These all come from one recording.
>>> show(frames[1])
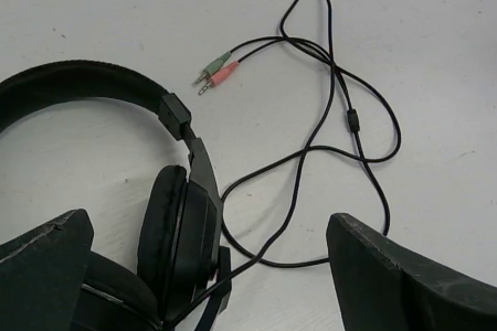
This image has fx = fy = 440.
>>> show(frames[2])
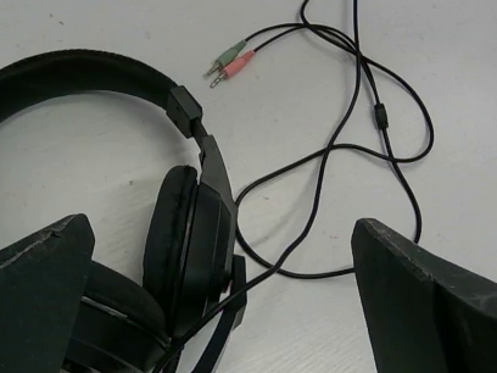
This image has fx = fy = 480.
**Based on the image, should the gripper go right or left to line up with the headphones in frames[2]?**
left

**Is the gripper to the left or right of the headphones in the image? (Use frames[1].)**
right

